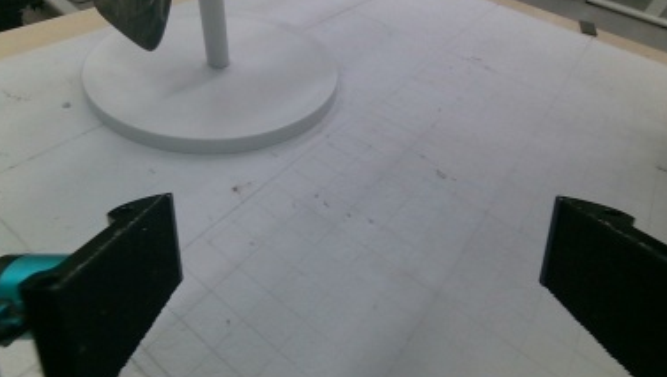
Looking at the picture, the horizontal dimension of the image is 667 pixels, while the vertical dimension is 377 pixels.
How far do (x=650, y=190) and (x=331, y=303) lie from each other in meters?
0.275

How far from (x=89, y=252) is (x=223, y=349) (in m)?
0.130

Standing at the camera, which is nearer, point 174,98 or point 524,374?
point 524,374

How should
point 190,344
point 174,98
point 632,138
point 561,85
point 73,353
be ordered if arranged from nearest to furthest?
point 73,353
point 190,344
point 174,98
point 632,138
point 561,85

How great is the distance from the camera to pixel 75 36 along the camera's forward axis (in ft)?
1.166

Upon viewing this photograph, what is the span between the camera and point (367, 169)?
27.8cm

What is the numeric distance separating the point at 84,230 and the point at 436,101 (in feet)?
0.953

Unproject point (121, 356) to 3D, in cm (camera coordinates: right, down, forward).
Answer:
(-4.0, 3.2, 7.1)

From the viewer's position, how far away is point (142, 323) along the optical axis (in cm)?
7.8

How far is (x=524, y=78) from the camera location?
1.325 ft

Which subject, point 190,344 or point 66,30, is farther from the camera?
point 66,30

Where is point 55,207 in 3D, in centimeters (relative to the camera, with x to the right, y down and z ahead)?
(-16.3, 1.1, 21.9)

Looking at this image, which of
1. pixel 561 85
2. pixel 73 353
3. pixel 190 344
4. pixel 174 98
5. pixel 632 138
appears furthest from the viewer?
pixel 561 85

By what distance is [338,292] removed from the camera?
0.208 m

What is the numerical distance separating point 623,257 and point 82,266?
0.288 ft

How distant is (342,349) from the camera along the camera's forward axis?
18.7 cm

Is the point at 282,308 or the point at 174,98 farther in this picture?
the point at 174,98

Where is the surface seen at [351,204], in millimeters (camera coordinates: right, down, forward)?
(11, 10, 252)

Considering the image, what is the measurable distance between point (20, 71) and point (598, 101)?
52.9 cm

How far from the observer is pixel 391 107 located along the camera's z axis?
335 millimetres

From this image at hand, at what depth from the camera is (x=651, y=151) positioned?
0.343 m

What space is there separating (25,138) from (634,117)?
518 mm

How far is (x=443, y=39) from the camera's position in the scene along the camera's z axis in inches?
17.41
